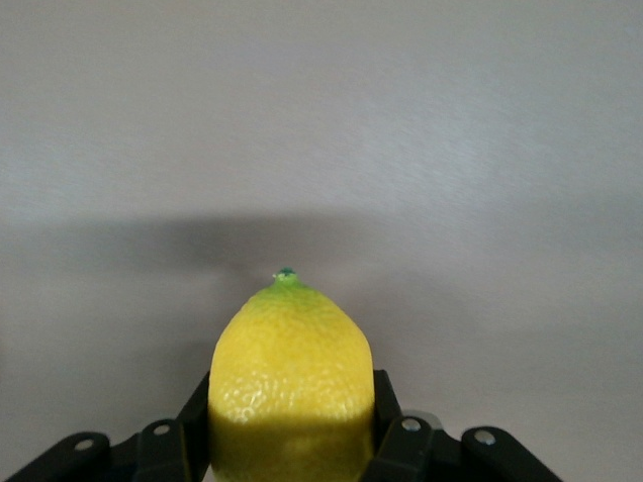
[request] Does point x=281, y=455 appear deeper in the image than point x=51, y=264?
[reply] No.
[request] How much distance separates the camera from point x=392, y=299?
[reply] Its depth is about 8.3 in.
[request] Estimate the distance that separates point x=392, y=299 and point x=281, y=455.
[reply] Estimated: 4.7 in.
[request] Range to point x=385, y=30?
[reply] It's roughly 7.8 in from the lens.
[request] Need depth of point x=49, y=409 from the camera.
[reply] Depth: 8.8 in.
